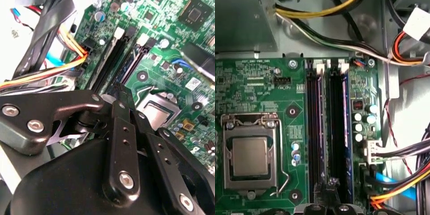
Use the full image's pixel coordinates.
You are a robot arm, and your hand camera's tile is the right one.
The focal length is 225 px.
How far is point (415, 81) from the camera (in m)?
0.225
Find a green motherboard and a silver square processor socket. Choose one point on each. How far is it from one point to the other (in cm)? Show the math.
Green motherboard: at (290, 80), depth ≈ 20.1 cm
Silver square processor socket: at (249, 155), depth ≈ 19.4 cm
Offset in the image plane ≈ 7.5 cm
Depth offset = 20.1 - 19.4 = 0.7 cm
Distance = √(offset in the image plane² + depth offset²) = √(7.5² + 0.7²) = 7.5 cm
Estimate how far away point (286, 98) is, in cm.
20.3
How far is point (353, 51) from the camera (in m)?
0.210
